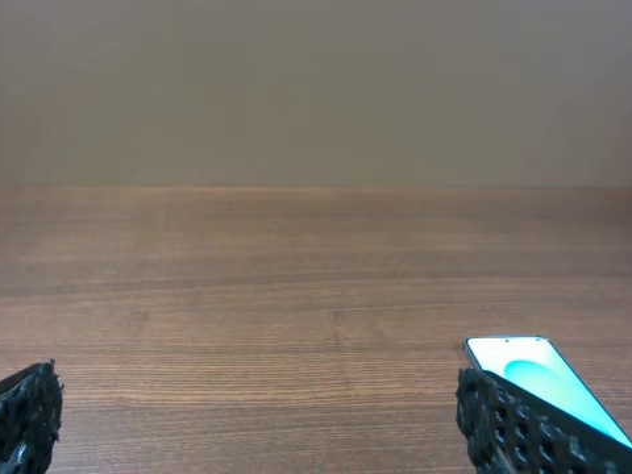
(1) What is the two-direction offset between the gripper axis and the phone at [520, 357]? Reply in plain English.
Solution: The sideways and vertical offset from the gripper's axis to the phone at [520, 357] is 0.197 m right and 0.156 m down.
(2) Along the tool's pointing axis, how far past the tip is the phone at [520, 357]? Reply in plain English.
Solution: The axial distance from the jaws to the phone at [520, 357] is 0.185 m.
